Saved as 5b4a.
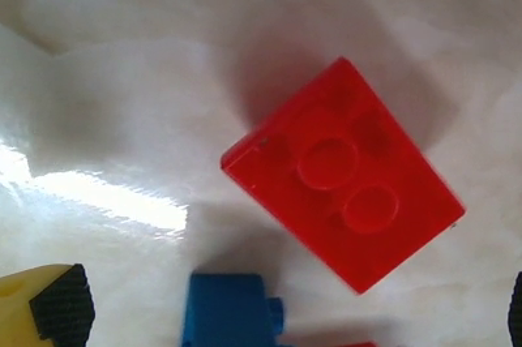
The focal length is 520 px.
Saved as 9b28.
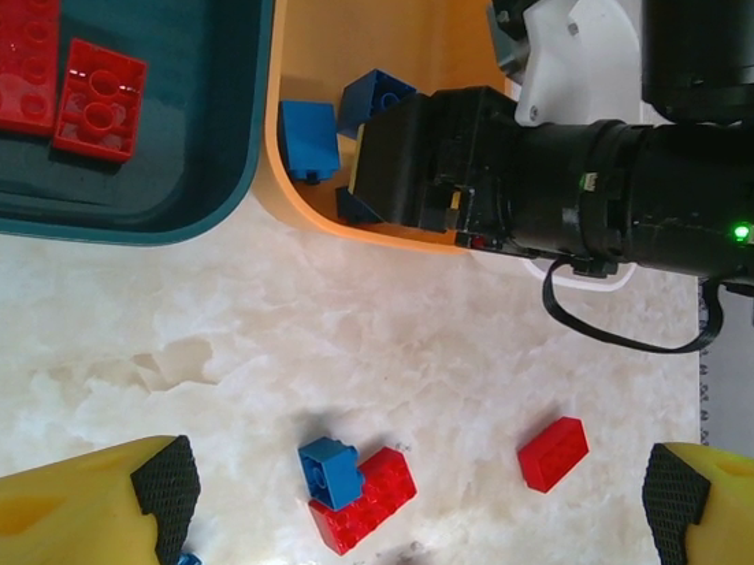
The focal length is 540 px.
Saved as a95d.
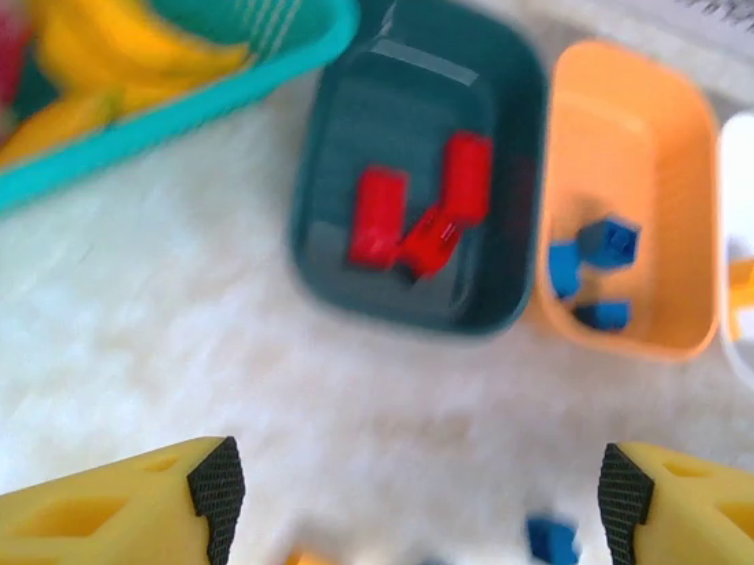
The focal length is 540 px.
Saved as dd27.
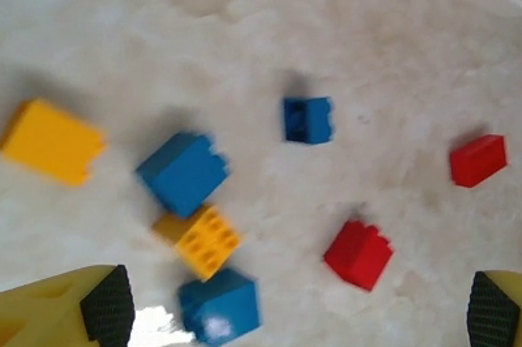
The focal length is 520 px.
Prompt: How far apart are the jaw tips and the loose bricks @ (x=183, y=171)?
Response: The straight-line distance between the gripper tips and the loose bricks @ (x=183, y=171) is 20.9 cm.

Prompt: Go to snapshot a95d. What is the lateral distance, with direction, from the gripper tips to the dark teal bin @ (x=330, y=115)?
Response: The horizontal offset in the image from the tool tip to the dark teal bin @ (x=330, y=115) is 6.8 cm left.

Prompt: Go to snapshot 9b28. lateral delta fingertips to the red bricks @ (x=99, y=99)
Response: The side-to-side move that centers the gripper on the red bricks @ (x=99, y=99) is 14.8 cm left.

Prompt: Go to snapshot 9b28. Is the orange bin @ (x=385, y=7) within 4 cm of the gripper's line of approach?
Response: No

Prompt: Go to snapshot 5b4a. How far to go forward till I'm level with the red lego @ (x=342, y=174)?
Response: Moving straight along its axis, the tool tip reaches the level of the red lego @ (x=342, y=174) after 2.0 cm.

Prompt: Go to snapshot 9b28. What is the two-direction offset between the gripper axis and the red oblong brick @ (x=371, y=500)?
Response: For the TCP to aim directly at the red oblong brick @ (x=371, y=500), the required in-plane correction is 3.0 cm left and 20.0 cm down.

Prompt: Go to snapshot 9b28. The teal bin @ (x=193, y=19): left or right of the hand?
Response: With respect to the fingers, the teal bin @ (x=193, y=19) is located on the left.

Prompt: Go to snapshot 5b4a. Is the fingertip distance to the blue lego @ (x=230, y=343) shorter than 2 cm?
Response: No

